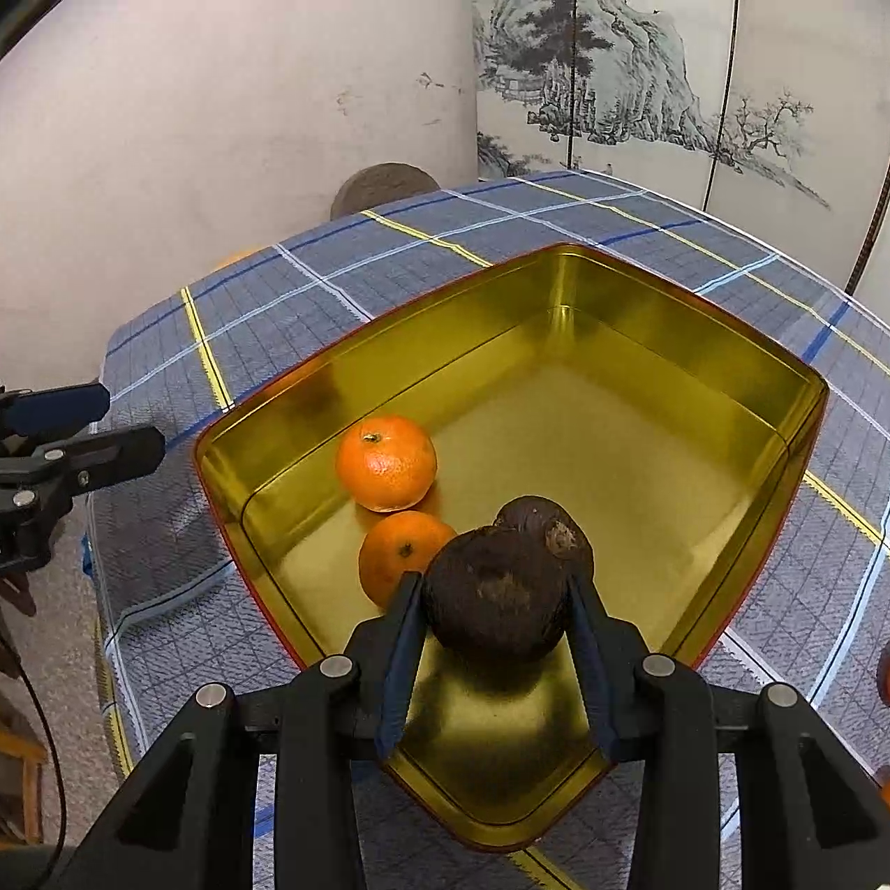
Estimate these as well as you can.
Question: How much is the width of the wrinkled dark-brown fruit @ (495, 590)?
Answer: 1.4 inches, roughly.

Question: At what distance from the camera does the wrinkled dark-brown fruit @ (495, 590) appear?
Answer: Estimated at 4.1 inches.

